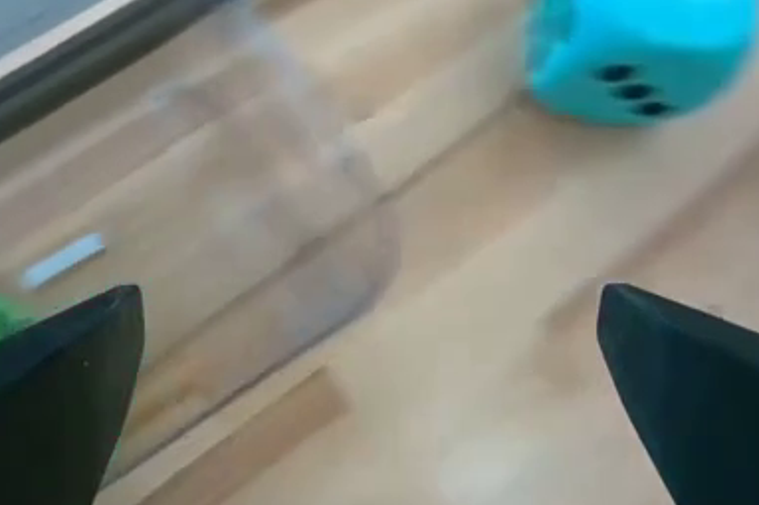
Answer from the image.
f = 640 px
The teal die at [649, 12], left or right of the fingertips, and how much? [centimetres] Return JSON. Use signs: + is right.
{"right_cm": 12.9}

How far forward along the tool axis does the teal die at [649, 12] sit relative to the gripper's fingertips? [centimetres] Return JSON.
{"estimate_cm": 18.2}

